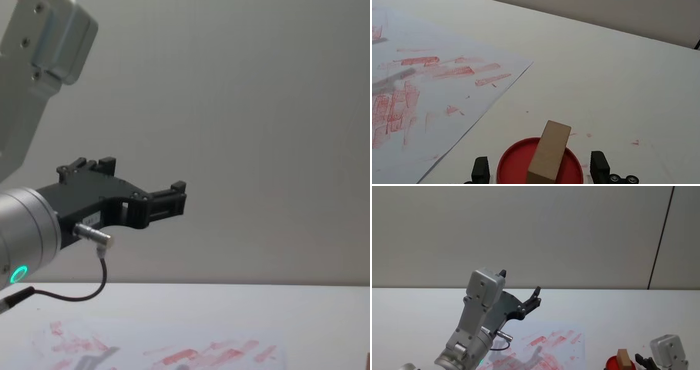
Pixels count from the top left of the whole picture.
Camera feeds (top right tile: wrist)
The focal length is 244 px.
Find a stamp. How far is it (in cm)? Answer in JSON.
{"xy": [547, 158], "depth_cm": 14.9}
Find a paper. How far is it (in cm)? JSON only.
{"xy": [429, 93], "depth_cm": 24.1}
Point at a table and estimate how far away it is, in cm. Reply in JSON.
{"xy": [632, 93], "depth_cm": 27.4}
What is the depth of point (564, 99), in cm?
25.5
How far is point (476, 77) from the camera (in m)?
0.27
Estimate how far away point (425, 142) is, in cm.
19.8
